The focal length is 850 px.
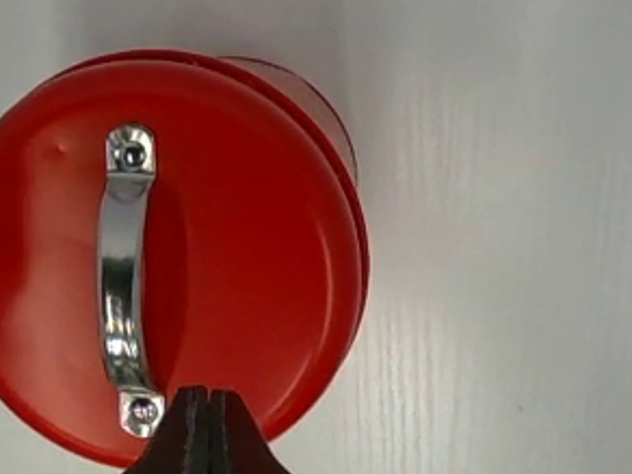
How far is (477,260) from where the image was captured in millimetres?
366

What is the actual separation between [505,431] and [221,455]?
29.7 centimetres

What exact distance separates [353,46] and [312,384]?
18.1cm

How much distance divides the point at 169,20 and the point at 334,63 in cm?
7.0

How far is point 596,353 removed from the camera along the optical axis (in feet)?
1.22

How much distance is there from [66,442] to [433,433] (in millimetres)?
209

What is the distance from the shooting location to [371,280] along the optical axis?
0.37 metres

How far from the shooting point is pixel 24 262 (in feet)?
0.67

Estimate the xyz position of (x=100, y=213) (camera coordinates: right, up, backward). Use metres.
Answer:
(-0.049, 0.005, -0.190)

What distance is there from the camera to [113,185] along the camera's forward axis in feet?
0.63

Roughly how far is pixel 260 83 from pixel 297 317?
0.06 metres

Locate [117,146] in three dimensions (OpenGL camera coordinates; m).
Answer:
(-0.047, 0.021, -0.197)

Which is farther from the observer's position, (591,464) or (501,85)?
(591,464)

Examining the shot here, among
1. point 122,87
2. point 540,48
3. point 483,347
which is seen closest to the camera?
point 122,87

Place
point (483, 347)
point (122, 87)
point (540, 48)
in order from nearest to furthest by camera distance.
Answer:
1. point (122, 87)
2. point (540, 48)
3. point (483, 347)

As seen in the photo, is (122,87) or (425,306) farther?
(425,306)

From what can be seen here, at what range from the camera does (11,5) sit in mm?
352

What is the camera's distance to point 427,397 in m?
0.38

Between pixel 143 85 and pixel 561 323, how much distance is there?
0.774ft

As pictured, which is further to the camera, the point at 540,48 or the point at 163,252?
the point at 540,48

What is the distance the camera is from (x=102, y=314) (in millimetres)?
190

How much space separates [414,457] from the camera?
385 mm

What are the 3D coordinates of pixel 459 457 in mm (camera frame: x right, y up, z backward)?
(64, -100, -385)
